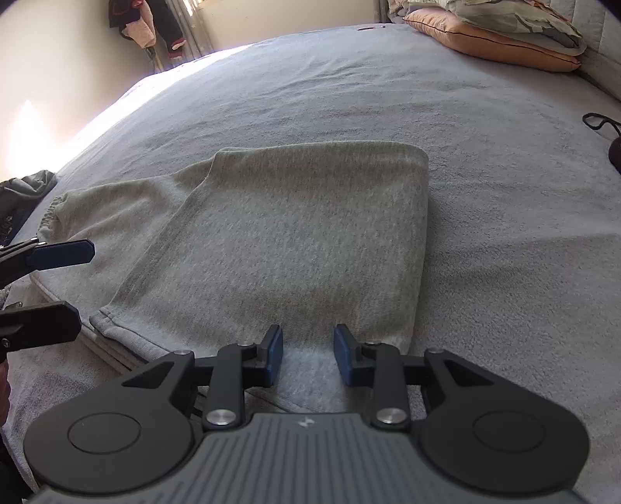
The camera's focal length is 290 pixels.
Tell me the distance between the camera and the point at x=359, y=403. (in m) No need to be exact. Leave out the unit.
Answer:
0.12
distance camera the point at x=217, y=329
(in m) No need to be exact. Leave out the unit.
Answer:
0.17
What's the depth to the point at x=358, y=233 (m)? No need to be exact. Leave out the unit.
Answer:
0.19
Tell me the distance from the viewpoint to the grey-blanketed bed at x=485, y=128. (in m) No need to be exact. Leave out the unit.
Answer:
0.27
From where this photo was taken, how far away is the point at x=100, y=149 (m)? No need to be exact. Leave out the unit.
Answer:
0.61
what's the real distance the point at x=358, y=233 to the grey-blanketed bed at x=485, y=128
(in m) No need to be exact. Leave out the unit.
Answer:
0.25
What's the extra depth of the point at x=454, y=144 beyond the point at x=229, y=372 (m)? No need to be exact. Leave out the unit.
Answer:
0.18
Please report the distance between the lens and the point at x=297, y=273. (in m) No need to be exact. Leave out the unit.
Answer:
0.19
